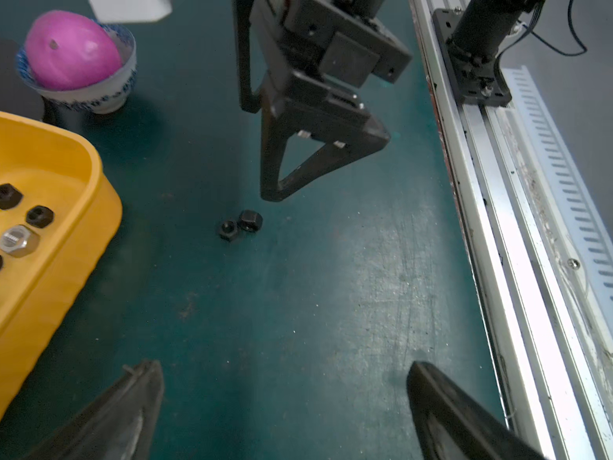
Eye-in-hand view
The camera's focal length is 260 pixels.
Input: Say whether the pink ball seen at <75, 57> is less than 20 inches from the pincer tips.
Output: Yep.
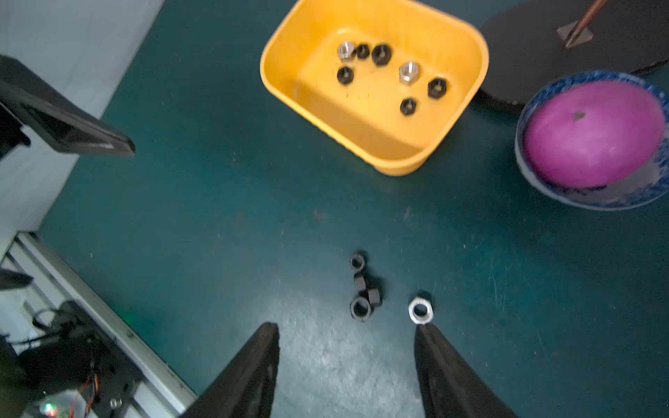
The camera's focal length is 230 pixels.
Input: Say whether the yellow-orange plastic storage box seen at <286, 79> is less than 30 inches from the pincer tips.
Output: Yep.
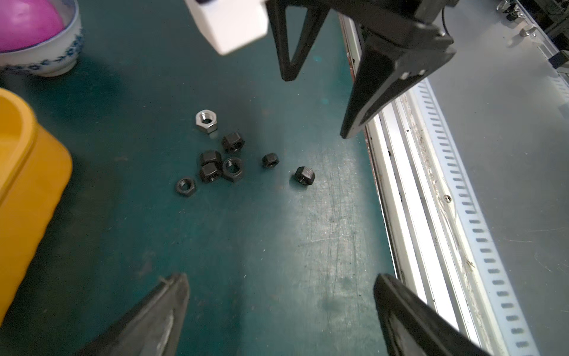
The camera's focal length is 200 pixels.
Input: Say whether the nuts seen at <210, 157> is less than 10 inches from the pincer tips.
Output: Yep.
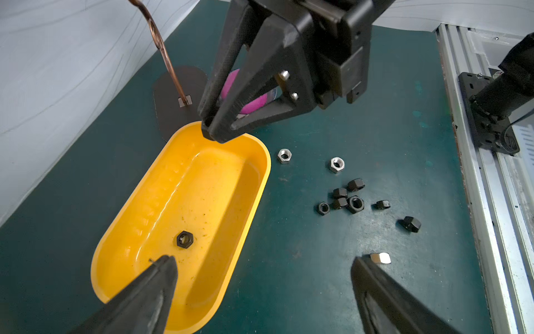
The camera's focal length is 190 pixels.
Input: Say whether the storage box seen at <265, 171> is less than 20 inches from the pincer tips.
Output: Yep.
